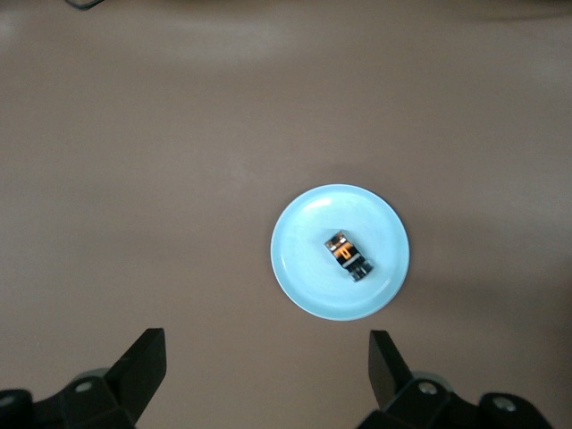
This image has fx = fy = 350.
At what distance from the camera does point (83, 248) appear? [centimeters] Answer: Close to 57.5 cm.
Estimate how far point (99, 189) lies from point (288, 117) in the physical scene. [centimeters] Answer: They're about 33.1 cm apart.
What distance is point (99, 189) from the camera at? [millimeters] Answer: That's 563 mm.
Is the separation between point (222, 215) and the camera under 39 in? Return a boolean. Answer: True
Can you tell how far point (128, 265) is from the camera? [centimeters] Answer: Depth: 56.0 cm.
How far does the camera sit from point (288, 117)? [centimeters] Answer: Roughly 49.3 cm.
